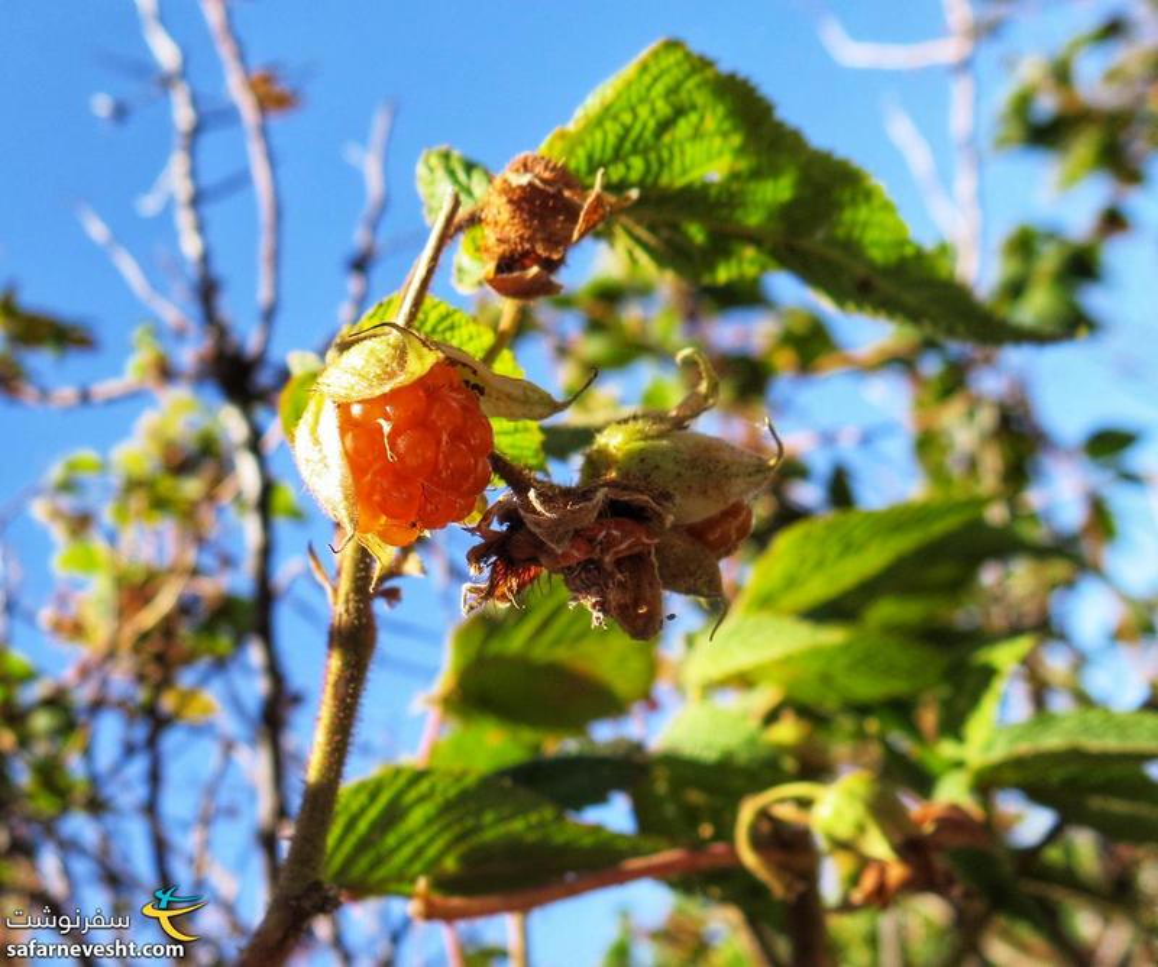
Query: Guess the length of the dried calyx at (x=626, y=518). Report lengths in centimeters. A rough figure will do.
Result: About 3cm.
